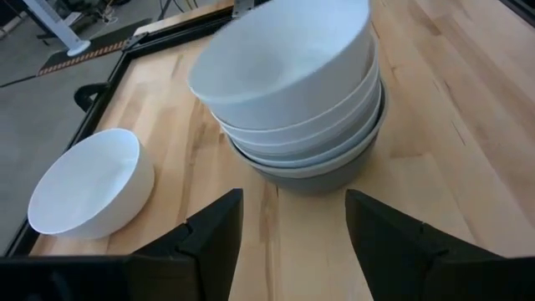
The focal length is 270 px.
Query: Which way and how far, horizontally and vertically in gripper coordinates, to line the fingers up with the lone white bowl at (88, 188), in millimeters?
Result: Left: 287 millimeters, down: 134 millimeters
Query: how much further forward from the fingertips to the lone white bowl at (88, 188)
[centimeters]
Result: Approximately 26.7 centimeters
